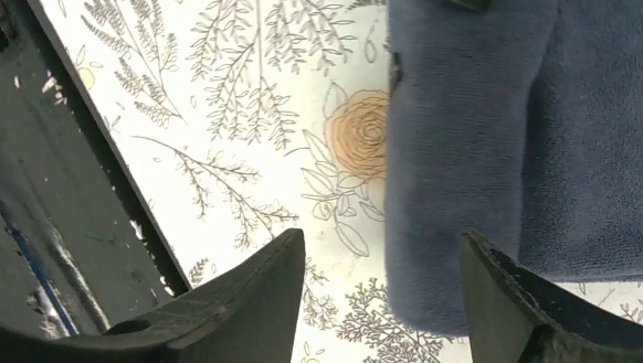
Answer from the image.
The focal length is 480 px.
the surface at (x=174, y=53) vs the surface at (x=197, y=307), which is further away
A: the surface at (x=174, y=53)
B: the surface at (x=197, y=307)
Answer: A
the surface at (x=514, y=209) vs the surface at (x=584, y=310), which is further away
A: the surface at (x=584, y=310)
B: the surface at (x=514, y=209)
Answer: B
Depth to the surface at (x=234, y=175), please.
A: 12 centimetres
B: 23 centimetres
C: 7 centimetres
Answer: B
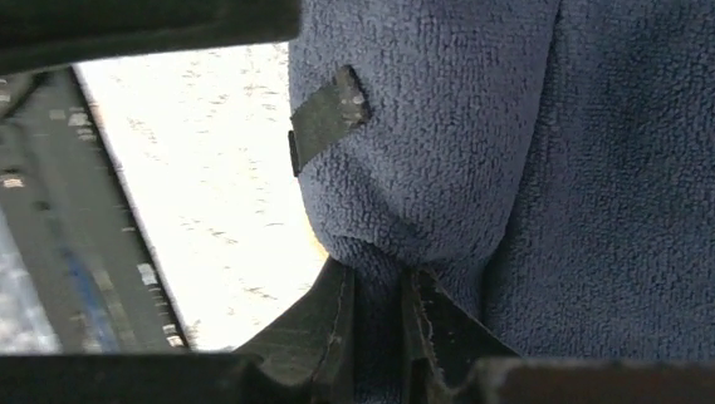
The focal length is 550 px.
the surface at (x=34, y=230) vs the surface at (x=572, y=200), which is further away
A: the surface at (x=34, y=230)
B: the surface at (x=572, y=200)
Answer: A
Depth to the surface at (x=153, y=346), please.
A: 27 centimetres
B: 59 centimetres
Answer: A
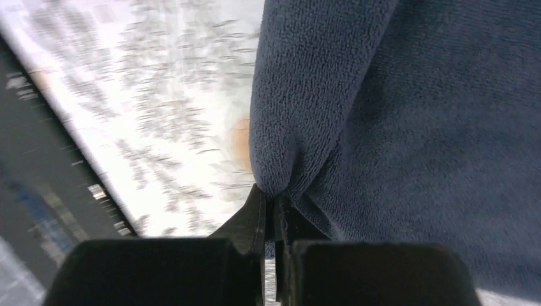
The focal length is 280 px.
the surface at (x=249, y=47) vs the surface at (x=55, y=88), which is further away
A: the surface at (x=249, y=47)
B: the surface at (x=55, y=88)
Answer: B
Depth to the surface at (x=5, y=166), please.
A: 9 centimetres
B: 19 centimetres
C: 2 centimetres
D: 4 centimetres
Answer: B
